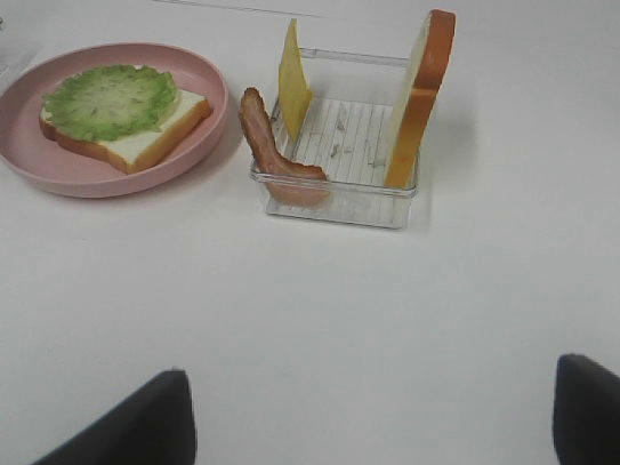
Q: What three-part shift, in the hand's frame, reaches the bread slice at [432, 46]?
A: Right by 5.6 cm / up by 6.4 cm / forward by 34.2 cm.
